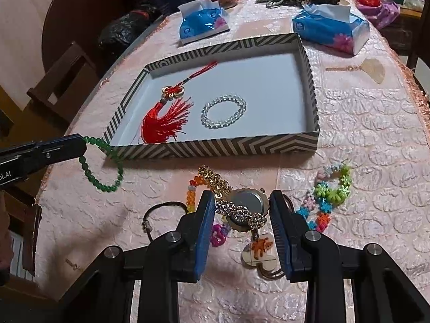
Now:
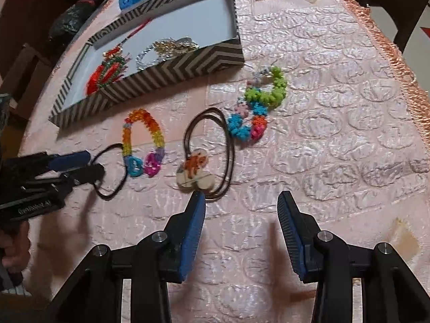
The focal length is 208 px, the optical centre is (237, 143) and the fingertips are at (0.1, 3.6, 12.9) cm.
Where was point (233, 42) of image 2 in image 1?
[312, 135]
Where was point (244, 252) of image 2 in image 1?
[290, 321]
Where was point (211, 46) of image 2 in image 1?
[292, 135]
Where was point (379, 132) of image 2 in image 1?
[415, 236]
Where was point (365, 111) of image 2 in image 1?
[409, 215]
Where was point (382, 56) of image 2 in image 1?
out of view
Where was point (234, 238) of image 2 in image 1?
[285, 311]
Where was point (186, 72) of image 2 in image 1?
[260, 150]
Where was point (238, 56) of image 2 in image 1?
[313, 145]
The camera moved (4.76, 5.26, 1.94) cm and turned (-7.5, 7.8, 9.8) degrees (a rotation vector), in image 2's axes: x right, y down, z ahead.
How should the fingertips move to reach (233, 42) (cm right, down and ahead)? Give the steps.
Same point in image 1: (312, 135)
Lens distortion: too large to triangulate
Estimated depth ≈ 18.5 cm
Right of the camera ≈ -0.4 cm
Down from the camera ≈ -9.8 cm
From the fingertips = (right, down, depth) - fingertips = (-0.4, -9.8, 18.5) - (0.1, 3.6, 12.9) = (-0.5, -13.4, 5.6) cm
If I closed now, would that point be between the fingertips? no
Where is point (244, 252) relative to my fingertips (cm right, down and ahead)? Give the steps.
Same point in image 1: (290, 321)
Lens distortion: too large to triangulate
Estimated depth ≈ 13.6 cm
Right of the camera ≈ 0.5 cm
Down from the camera ≈ 7.8 cm
From the fingertips = (right, down, depth) - fingertips = (0.5, 7.8, 13.6) - (0.1, 3.6, 12.9) = (0.4, 4.2, 0.7) cm
If I closed now, would that point be between the fingertips? no
